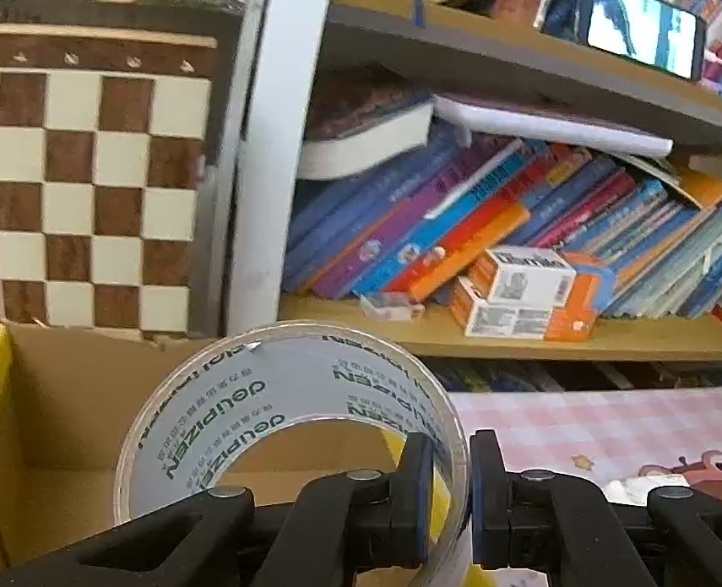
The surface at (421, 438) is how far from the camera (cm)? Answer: Roughly 12.3 cm.
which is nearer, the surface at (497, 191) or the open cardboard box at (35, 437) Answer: The open cardboard box at (35, 437) is nearer the lens.
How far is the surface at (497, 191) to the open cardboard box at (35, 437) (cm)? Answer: Best guess: 45.7 cm.
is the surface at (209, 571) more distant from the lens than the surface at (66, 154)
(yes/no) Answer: No.
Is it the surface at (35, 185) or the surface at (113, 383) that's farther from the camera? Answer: Probably the surface at (113, 383).
